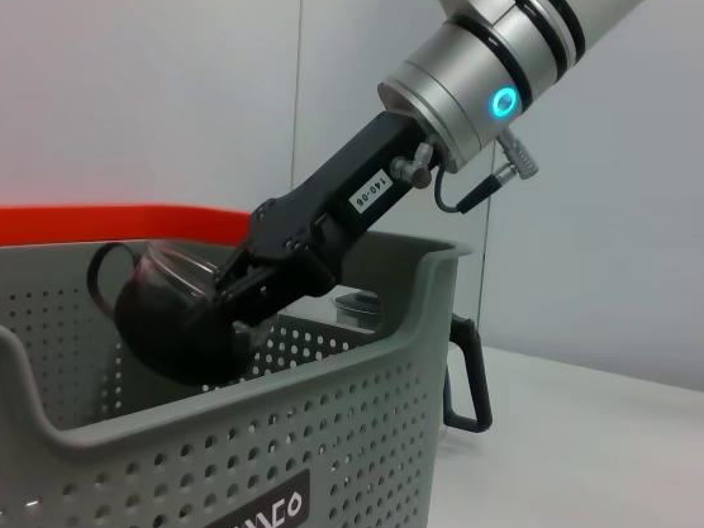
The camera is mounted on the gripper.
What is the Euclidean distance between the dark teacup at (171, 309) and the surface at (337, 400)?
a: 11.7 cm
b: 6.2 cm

a

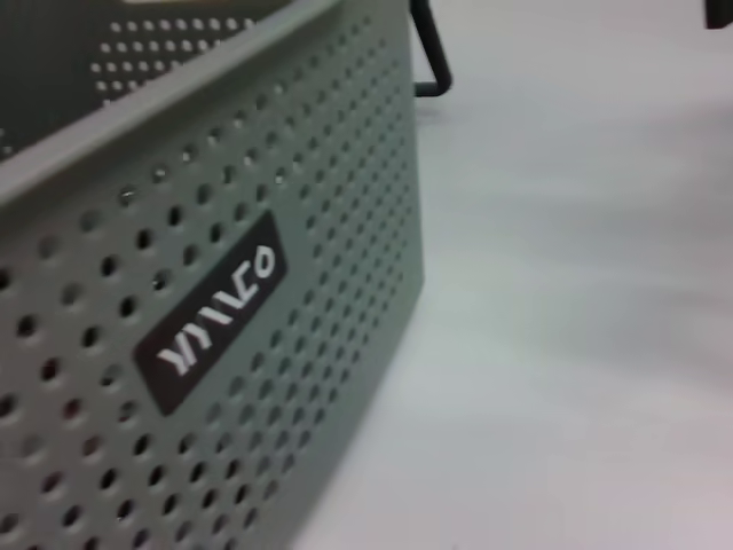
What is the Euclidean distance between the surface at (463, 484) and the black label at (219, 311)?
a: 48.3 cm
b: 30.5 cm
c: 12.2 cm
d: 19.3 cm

c

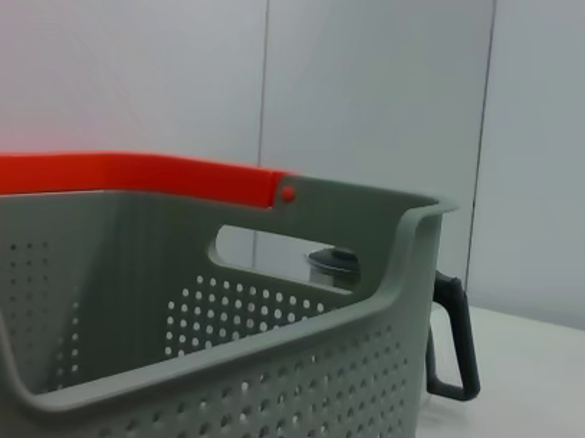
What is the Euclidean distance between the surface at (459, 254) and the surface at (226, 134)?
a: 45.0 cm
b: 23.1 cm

a

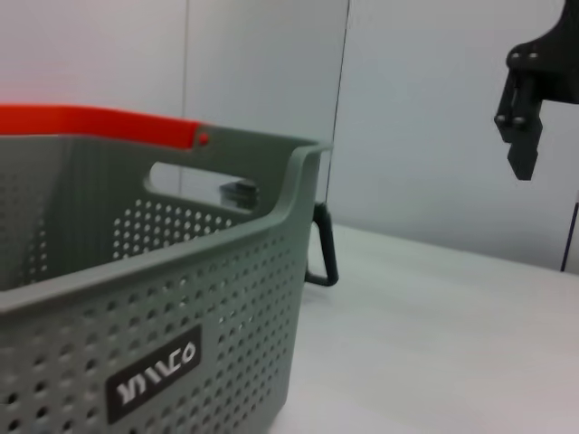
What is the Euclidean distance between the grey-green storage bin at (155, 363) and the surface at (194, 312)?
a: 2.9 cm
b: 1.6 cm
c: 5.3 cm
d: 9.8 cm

a

